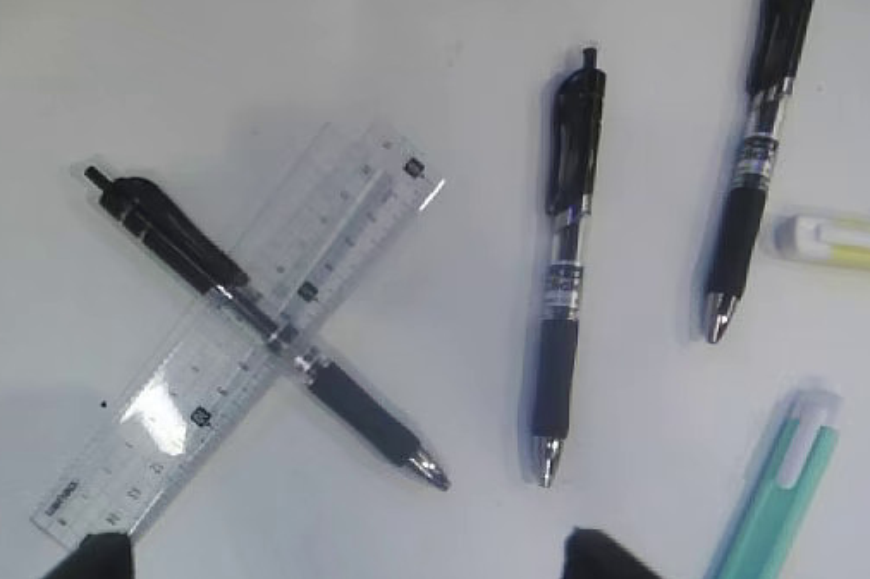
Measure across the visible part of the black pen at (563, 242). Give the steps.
Actual span ≈ 14.7 cm
Edges: (538, 481), (584, 52)
Apparent span = √((584 - 538)² + (481 - 52)²) = 431 px
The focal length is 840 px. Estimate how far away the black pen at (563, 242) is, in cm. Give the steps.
Depth = focal length · actual span / apparent span = 840 · 14.7 / 431 = 28.6 cm
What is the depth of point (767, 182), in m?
0.29
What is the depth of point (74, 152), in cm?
26.3
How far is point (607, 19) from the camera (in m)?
0.29
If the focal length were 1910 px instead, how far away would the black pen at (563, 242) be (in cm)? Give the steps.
Depth = focal length · actual span / apparent span = 1910 · 14.7 / 431 = 65.1 cm
